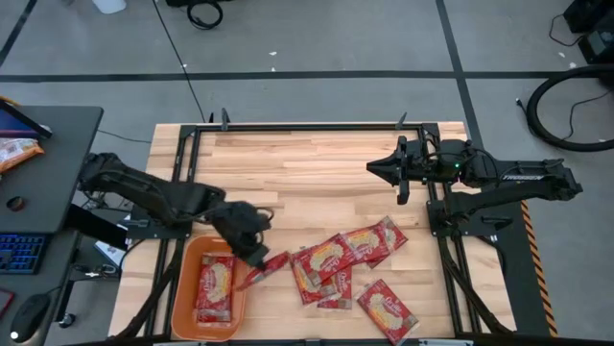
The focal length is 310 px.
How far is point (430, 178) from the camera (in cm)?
71.8
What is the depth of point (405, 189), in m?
0.67
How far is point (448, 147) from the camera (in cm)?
64.6
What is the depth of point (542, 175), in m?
0.69
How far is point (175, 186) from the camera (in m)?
0.65
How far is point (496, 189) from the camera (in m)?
0.85
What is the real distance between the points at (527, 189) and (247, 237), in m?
0.73
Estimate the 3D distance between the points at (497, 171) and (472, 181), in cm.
7.4
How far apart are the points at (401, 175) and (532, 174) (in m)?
0.29
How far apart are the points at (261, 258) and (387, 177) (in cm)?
35.4
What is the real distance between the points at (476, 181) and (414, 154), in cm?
15.8
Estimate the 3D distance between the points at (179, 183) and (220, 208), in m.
0.11
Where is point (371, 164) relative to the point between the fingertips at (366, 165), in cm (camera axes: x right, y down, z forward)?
1.2, -0.2, 0.1
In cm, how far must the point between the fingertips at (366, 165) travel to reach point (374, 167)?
2.3
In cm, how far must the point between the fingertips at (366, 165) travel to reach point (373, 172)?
2.4
